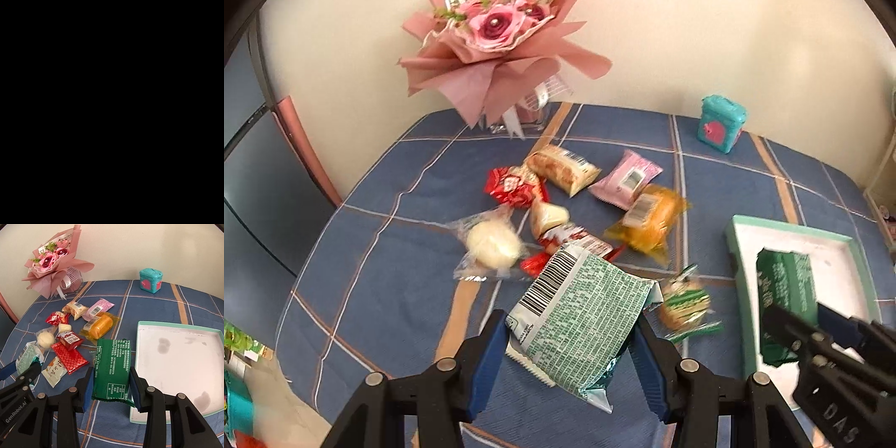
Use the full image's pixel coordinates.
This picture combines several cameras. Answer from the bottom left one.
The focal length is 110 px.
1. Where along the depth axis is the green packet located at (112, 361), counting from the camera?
0.111 m
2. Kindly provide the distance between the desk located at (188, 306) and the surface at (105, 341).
0.363 m
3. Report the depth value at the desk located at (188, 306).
0.306 m
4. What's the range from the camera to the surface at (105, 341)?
0.124 m
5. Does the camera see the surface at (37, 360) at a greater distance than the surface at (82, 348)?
No
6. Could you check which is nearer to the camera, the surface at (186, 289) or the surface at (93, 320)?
The surface at (93, 320)
